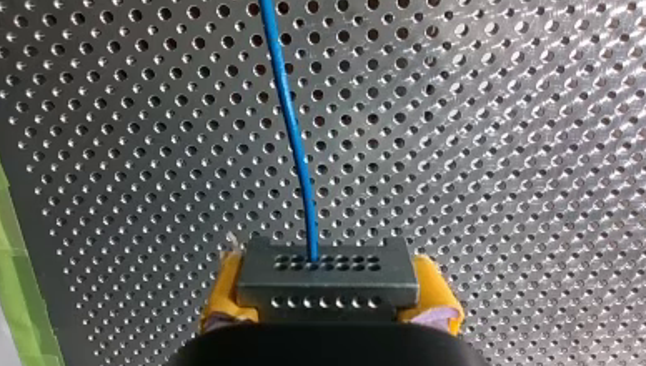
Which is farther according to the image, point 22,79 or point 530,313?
point 530,313

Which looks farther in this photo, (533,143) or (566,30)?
(533,143)

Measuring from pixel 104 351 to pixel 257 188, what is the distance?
244 millimetres

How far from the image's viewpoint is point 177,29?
348 mm

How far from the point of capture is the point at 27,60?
1.179 feet

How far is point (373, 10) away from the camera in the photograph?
34.0 cm

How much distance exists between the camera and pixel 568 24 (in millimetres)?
342

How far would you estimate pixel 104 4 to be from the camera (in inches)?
13.42

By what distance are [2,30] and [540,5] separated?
36.6cm

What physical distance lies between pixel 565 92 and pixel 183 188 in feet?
0.97

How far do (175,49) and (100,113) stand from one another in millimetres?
78

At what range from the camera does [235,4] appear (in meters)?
0.34

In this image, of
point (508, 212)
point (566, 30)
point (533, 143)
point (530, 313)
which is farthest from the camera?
point (530, 313)

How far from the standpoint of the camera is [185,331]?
0.48 meters

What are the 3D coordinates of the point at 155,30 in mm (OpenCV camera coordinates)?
(-116, -105, 351)

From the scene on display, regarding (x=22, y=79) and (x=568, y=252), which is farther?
(x=568, y=252)

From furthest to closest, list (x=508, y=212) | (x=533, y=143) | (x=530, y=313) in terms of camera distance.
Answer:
1. (x=530, y=313)
2. (x=508, y=212)
3. (x=533, y=143)

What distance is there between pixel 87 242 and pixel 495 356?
1.284 feet

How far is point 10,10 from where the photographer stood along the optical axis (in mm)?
344

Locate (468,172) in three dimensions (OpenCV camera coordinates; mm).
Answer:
(114, -8, 393)

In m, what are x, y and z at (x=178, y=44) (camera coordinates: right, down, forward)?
(-0.100, -0.096, 0.352)

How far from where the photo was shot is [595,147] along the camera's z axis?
0.38 metres

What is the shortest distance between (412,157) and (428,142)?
1.7 centimetres
